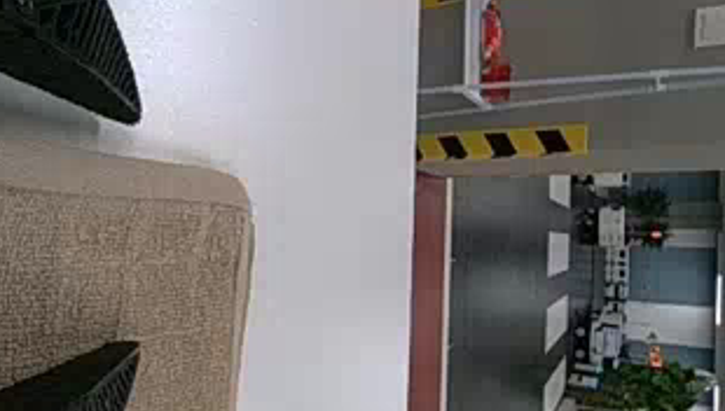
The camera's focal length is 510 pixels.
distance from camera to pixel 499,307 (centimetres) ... 425
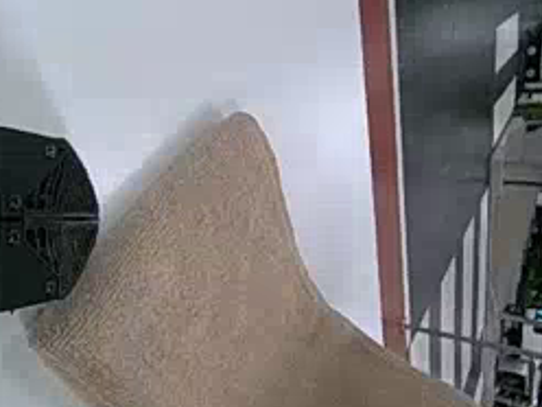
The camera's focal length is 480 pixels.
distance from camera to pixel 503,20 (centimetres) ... 625
